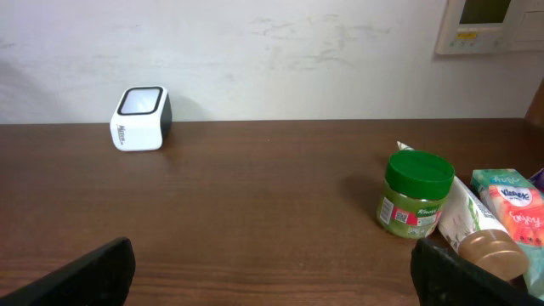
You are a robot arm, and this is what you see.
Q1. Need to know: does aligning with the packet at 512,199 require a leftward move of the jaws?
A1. No

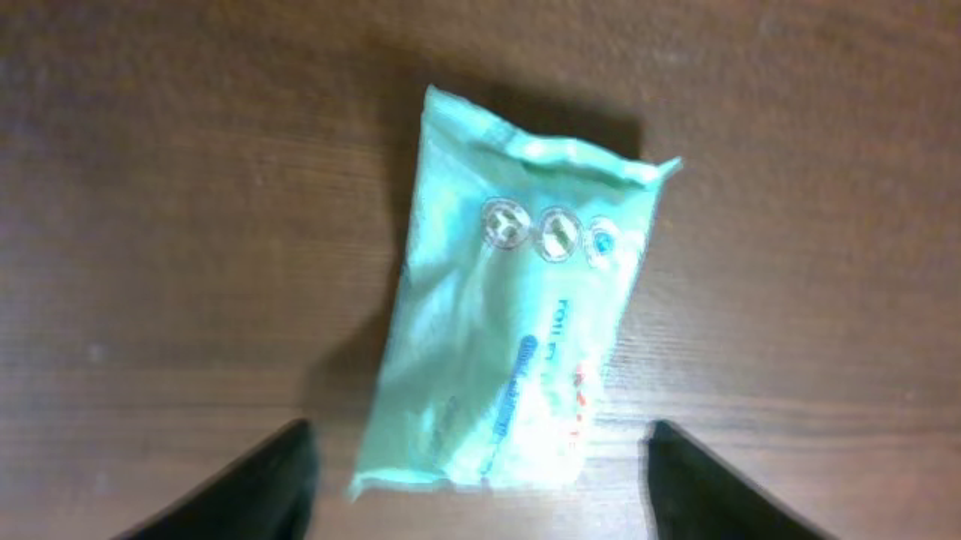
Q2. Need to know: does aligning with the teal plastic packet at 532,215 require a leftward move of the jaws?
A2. No

